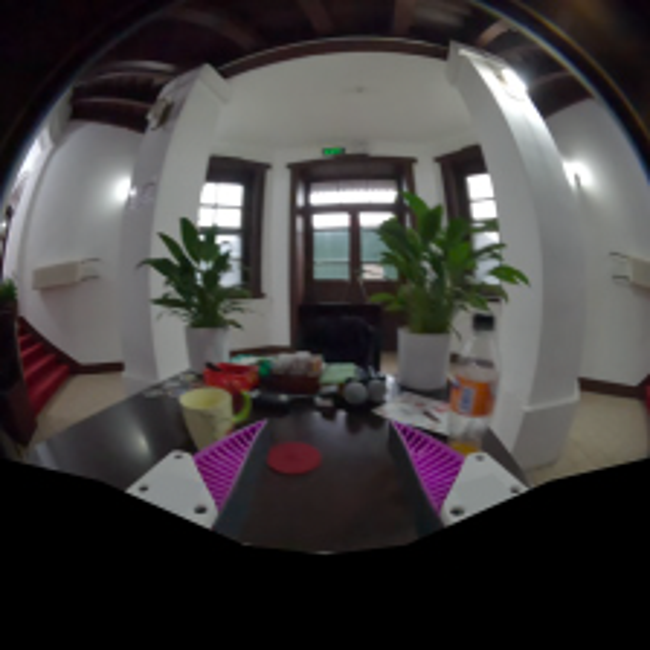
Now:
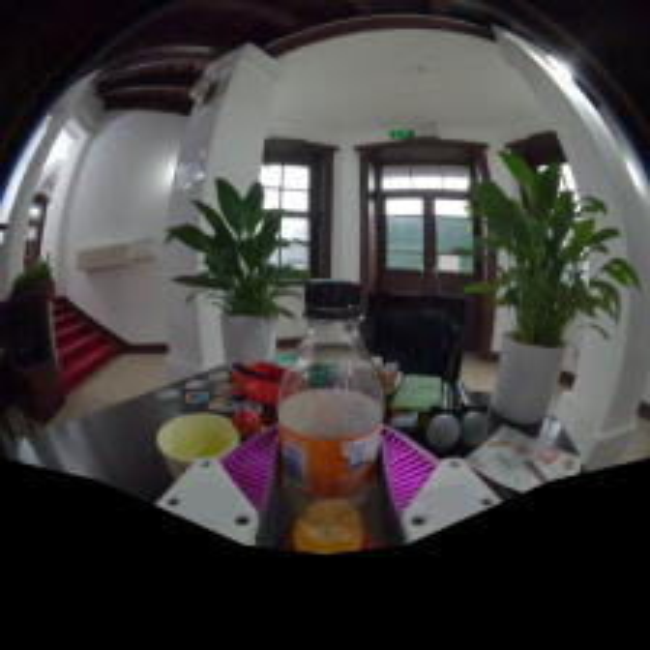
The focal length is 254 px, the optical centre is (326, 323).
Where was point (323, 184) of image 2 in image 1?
[255, 201]
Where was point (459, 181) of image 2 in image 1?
[386, 194]
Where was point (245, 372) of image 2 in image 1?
[213, 370]
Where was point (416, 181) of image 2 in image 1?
[343, 195]
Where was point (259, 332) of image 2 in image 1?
[217, 340]
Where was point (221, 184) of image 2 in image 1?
[184, 222]
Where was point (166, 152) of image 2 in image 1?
[118, 169]
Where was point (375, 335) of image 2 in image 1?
[304, 339]
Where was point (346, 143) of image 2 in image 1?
[279, 161]
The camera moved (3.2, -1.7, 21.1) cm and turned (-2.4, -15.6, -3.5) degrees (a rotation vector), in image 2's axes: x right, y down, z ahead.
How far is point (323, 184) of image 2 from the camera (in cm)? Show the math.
Same point in image 1: (255, 201)
Lens distortion: too large to triangulate
Estimated depth ≈ 330.6 cm
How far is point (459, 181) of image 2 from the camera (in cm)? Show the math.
Same point in image 1: (386, 194)
Lens distortion: too large to triangulate
Estimated depth ≈ 287.7 cm
